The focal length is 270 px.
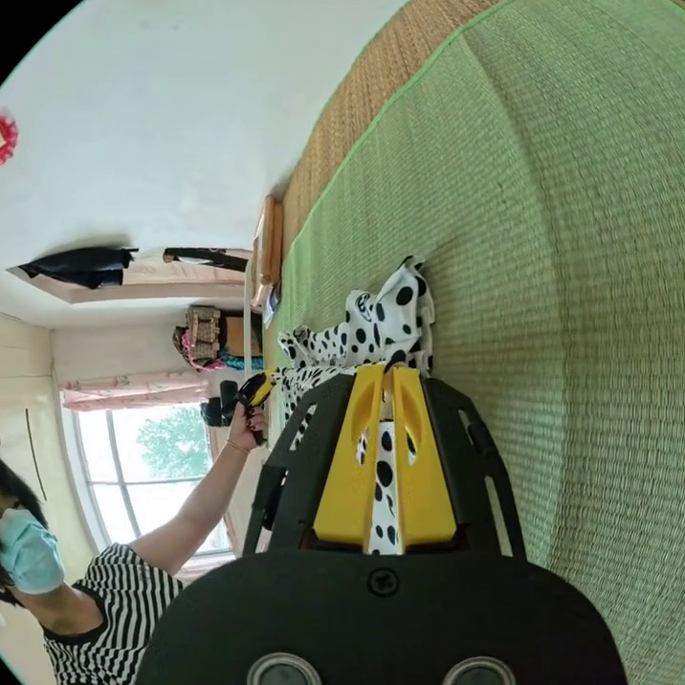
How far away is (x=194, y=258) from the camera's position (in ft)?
4.719

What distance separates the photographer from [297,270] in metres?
0.740

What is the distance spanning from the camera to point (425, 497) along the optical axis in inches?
2.41

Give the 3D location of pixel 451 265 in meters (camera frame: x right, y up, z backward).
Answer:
(0.093, 0.070, -0.219)

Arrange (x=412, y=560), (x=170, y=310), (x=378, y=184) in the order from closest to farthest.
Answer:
(x=412, y=560), (x=378, y=184), (x=170, y=310)

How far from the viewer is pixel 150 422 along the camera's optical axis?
2950mm

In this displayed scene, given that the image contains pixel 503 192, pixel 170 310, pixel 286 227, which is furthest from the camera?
pixel 170 310

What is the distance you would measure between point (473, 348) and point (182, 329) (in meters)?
3.115

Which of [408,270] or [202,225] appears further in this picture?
[202,225]

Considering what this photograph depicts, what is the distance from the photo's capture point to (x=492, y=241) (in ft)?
0.578

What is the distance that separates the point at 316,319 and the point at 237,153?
2.225ft

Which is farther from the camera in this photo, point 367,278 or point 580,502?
point 367,278

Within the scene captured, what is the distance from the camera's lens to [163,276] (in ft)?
6.430

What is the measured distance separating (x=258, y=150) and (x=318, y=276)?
0.573 m

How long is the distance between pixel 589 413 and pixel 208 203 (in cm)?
131.9

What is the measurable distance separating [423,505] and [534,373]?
0.441 feet

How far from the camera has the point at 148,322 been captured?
9.248ft

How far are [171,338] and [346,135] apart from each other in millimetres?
3236

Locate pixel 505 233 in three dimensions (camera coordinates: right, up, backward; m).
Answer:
(0.114, 0.083, -0.164)

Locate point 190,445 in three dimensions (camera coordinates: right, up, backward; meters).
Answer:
(-2.063, -1.282, -3.130)

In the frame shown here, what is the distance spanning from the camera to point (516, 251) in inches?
6.17

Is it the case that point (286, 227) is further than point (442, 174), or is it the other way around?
point (286, 227)

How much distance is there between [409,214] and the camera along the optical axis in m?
0.274
